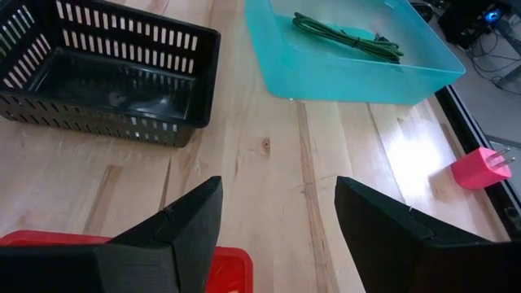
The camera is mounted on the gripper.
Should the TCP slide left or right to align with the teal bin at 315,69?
right
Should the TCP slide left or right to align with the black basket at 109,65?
left
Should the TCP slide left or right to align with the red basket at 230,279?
left
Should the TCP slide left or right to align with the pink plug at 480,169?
right
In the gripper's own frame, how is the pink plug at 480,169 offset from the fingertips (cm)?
right: 23.3 cm / down: 7.0 cm / forward: 16.5 cm
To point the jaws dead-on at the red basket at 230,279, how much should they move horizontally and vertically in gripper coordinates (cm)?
left: 2.6 cm / down: 6.6 cm
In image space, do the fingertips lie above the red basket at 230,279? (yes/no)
yes
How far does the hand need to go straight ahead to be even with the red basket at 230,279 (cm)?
1.5 cm
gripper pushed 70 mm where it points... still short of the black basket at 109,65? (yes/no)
yes
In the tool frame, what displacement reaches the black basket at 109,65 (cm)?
left: 15.2 cm / up: 3.9 cm / forward: 16.4 cm
